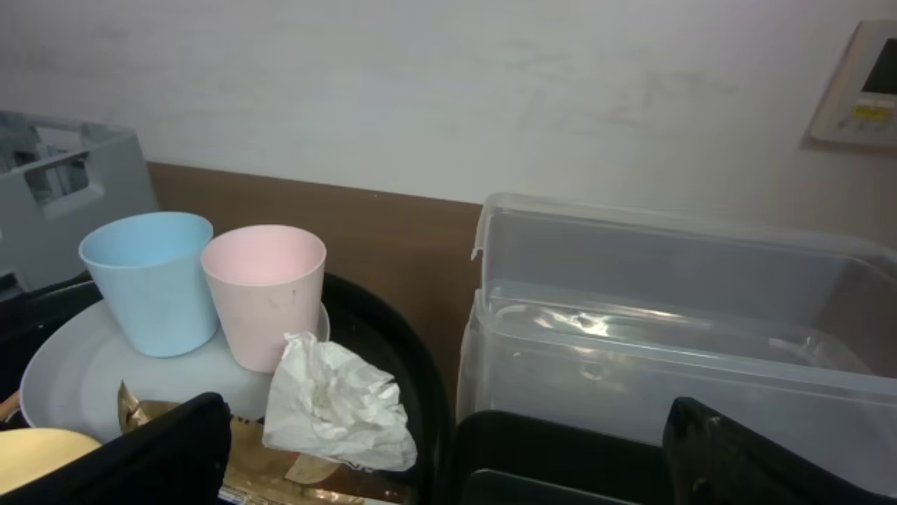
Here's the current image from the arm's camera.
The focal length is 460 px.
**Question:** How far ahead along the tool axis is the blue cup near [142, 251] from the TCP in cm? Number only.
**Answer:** 21.8

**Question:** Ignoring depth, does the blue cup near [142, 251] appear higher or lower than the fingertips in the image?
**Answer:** higher

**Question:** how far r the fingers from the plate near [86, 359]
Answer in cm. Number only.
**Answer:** 33.2

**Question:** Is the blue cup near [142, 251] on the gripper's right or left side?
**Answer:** left

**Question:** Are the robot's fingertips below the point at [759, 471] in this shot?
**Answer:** no

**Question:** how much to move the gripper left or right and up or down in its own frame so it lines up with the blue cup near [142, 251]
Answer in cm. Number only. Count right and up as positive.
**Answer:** [-21.6, -6.2]

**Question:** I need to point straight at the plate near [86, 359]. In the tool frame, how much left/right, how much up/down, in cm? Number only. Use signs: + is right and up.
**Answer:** [-25.0, -12.7]

